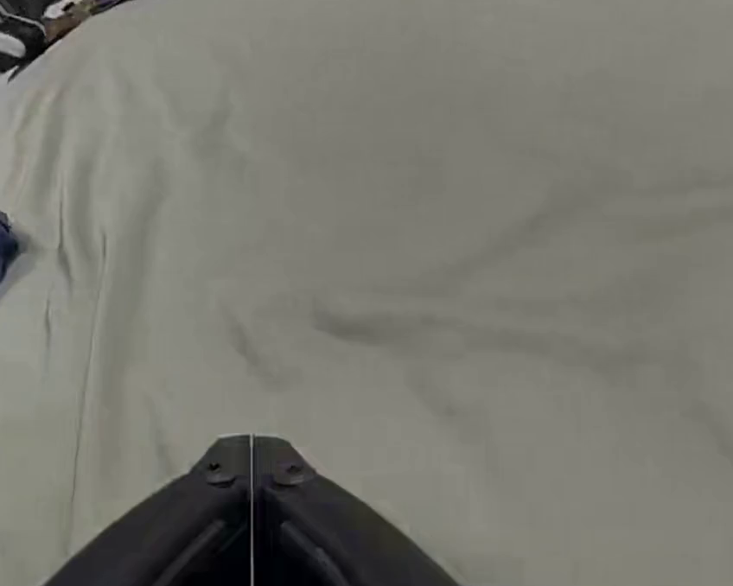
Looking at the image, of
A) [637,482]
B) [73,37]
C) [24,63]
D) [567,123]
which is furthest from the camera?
[24,63]

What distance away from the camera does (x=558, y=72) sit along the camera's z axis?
0.262m

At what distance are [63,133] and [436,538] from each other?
510 mm

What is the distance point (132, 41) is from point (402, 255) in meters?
0.609

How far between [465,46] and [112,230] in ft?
0.888

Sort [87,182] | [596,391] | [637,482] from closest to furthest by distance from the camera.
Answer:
1. [637,482]
2. [596,391]
3. [87,182]

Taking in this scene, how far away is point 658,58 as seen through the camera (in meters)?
0.245

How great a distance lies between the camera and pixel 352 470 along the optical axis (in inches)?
6.08

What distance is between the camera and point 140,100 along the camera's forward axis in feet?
1.363

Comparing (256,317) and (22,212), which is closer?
(256,317)

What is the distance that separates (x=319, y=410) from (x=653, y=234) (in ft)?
0.480

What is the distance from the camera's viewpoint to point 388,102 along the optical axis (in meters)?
0.289

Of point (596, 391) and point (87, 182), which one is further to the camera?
point (87, 182)

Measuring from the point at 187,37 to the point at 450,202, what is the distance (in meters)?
0.458

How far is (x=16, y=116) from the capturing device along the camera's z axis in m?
0.557

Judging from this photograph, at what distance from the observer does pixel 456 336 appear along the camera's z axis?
17.8 cm

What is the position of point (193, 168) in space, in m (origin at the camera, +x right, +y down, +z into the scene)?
(-0.115, -0.083, 0.306)

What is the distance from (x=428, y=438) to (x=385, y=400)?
0.068 feet

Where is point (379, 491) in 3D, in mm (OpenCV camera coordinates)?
(6, 62, 148)

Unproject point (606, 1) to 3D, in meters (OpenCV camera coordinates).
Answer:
(0.192, -0.203, 0.301)

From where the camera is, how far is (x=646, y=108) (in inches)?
8.80

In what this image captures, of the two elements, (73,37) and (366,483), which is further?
(73,37)

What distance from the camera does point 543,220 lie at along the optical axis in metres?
0.201
